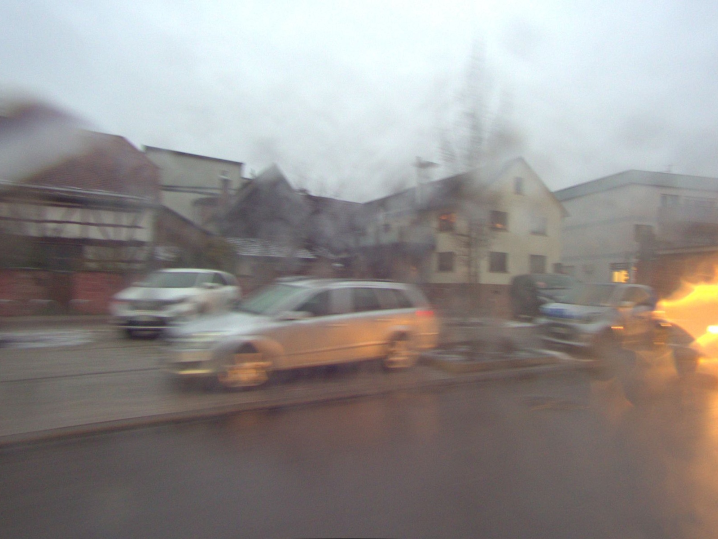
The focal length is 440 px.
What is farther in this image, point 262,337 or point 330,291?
point 330,291

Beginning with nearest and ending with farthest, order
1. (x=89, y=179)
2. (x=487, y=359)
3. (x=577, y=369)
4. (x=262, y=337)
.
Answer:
(x=262, y=337) → (x=487, y=359) → (x=577, y=369) → (x=89, y=179)

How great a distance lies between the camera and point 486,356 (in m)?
8.22

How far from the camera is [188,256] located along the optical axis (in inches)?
863

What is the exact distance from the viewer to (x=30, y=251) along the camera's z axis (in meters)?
19.5

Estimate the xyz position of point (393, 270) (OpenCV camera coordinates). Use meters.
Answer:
(2.55, 0.10, 32.76)

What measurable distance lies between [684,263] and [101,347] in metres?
22.5

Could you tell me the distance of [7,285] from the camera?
17.1m

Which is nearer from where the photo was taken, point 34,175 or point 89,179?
point 34,175

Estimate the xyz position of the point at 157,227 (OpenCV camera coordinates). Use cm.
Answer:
(-1198, -236, 2605)

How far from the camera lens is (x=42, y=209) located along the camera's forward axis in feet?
76.4

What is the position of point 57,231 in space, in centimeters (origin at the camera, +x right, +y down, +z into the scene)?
(-1633, -198, 2363)

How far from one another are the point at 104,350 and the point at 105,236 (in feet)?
63.6

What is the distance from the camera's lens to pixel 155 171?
28.0 m

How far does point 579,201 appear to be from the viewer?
41.0 metres

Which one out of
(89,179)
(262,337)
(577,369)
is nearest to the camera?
(262,337)

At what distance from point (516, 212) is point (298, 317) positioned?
28.0m

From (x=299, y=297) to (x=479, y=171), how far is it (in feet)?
15.3

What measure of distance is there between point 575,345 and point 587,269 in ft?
112

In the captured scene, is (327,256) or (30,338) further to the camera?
(327,256)

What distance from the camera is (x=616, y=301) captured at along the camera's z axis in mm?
9623

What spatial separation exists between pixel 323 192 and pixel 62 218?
47.0 feet

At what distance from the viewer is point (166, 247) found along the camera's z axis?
849 inches
